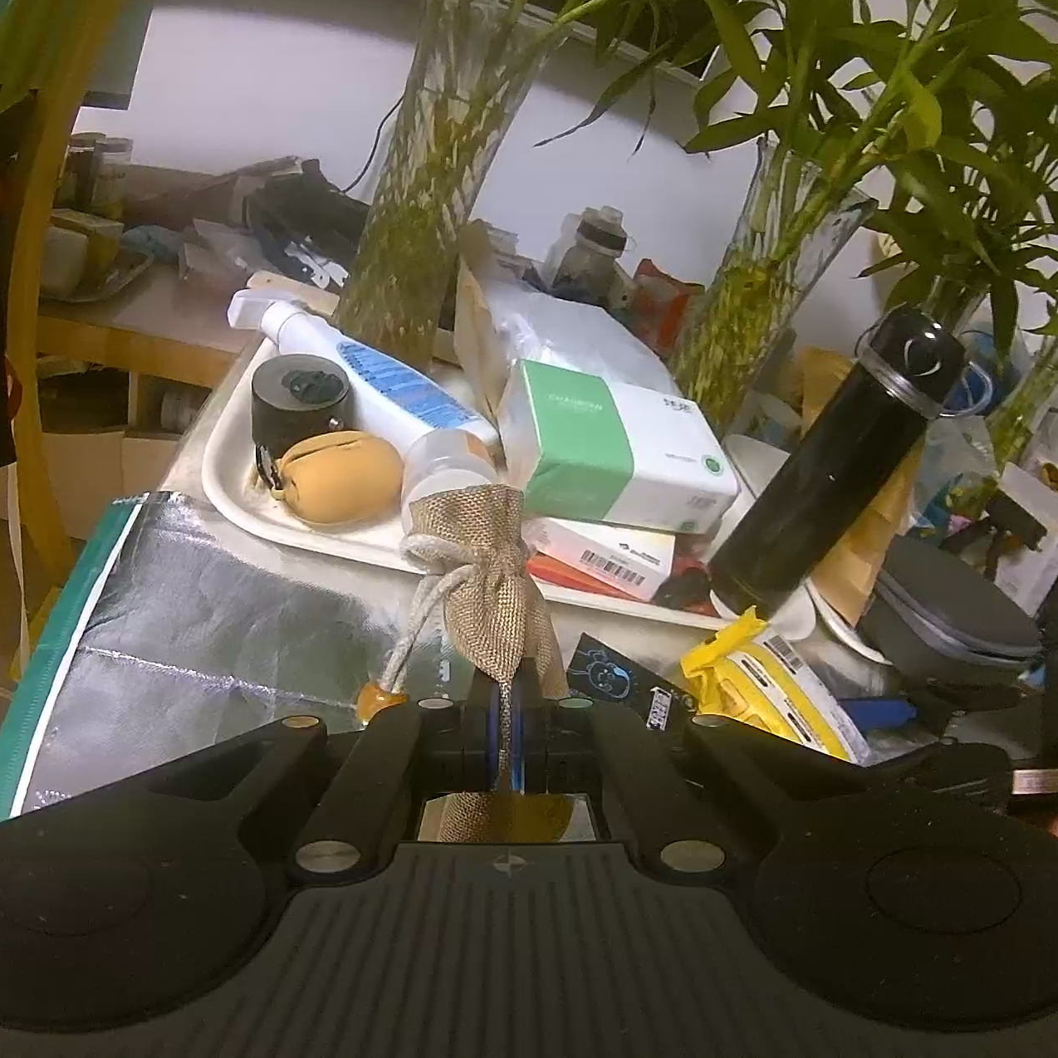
Leave the leftmost of the two items and take the other. Which one gets taken, the black flask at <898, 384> or the tan soft pouch?
The black flask.
Would a right-to-left scan of this photo reach the tan soft pouch before the black flask?
No.
Is the white tray at <233, 490> closer to the image's right edge than to its left edge?
No.
